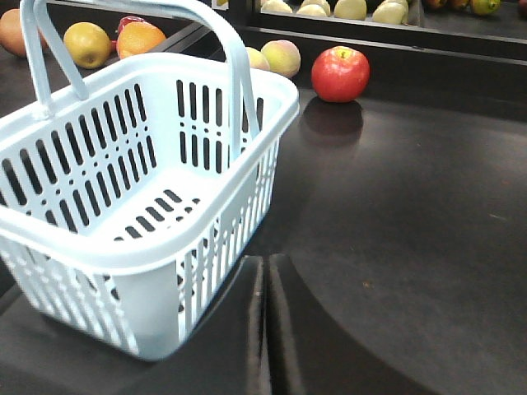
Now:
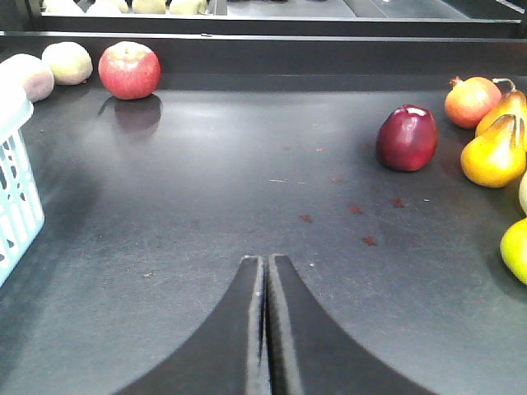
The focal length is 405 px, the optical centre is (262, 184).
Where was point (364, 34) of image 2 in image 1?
out of view
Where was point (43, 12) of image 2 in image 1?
[261, 10]
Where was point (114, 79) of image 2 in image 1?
[327, 81]
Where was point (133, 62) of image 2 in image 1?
[348, 67]
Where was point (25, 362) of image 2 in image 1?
hidden
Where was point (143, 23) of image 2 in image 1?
[350, 29]
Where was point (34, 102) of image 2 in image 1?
hidden
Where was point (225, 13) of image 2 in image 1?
[424, 26]
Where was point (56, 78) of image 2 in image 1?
hidden
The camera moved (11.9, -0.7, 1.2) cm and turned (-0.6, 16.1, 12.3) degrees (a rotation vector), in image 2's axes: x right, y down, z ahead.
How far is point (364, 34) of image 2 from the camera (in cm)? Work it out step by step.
In image 1: out of view, so can't triangulate
Estimated depth ≈ 90.3 cm
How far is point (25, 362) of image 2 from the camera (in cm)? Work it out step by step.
In image 1: hidden, so can't triangulate
Estimated depth ≈ 32.6 cm
